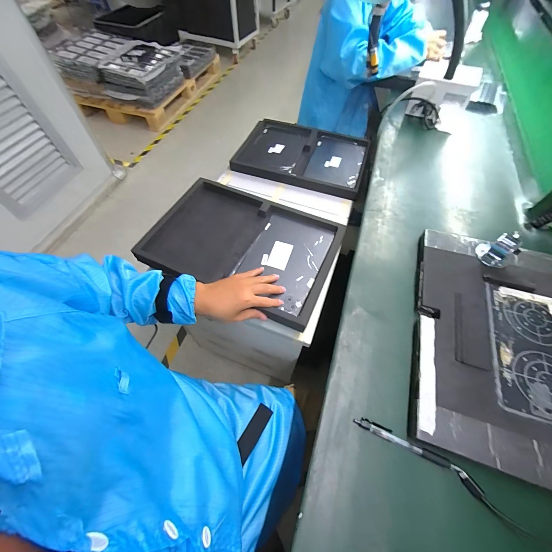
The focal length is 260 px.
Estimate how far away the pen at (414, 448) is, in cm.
35.3
